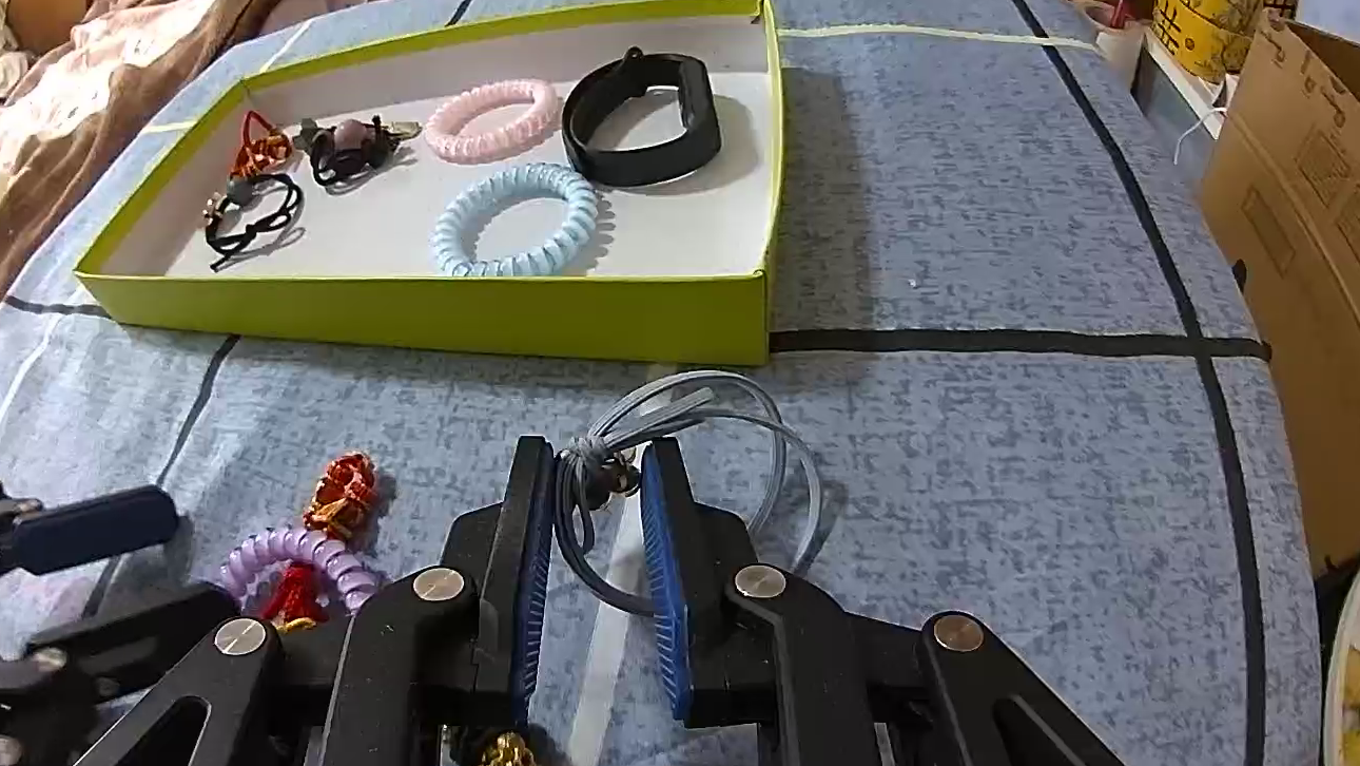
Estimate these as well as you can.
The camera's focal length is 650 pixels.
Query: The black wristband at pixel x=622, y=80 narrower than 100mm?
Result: Yes.
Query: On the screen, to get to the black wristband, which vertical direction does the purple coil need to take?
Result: Up.
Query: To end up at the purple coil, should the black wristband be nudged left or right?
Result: Left.
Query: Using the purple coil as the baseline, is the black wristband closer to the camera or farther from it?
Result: Farther.
